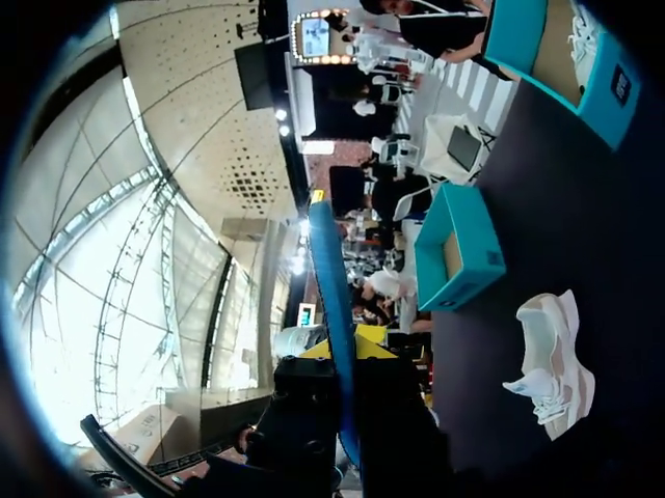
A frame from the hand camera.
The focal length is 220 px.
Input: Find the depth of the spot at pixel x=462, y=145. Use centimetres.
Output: It's about 132.5 centimetres away.
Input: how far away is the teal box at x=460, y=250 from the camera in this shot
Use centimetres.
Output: The depth is 47.7 centimetres.
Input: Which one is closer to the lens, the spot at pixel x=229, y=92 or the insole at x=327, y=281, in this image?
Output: Pretty sure it's the insole at x=327, y=281.
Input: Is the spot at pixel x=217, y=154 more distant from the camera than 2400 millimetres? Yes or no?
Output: Yes.
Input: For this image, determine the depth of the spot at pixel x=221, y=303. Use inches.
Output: Its depth is about 214.3 inches.
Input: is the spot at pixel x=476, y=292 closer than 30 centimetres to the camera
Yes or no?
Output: No.
